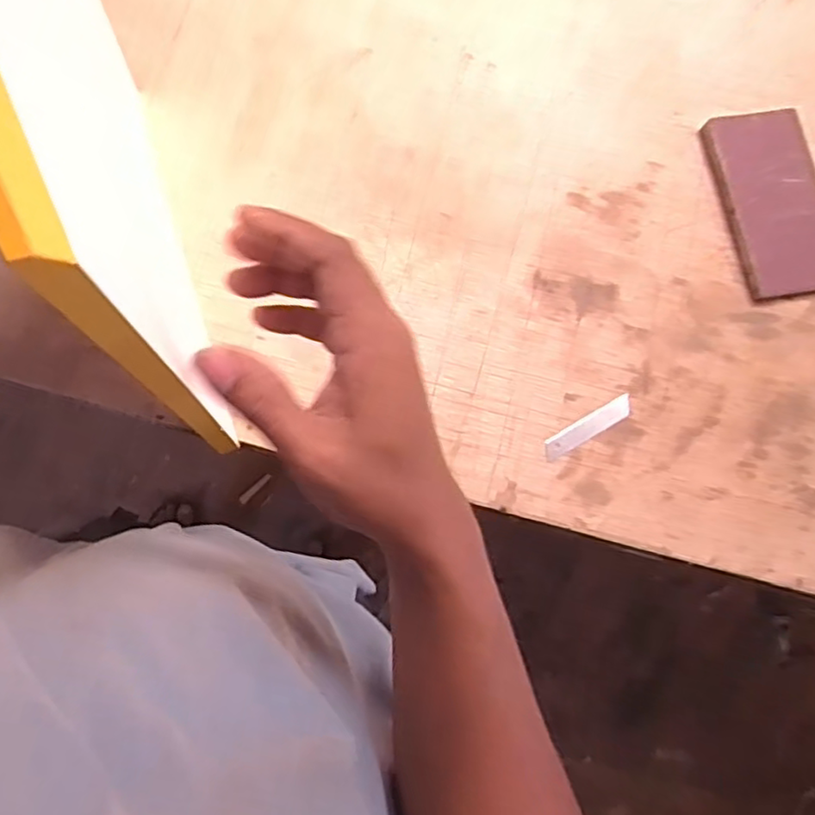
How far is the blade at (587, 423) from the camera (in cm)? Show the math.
Edges: (544, 454), (629, 402)
True size ≈ 9.1 cm
Size in pixels = √((629 − 544)² + (454 − 402)²) = 100 px
Focal length ≈ 650 px
Depth = focal length × true size ÷ size in pixels = 650 × 9.1 ÷ 100 = 59.1 cm
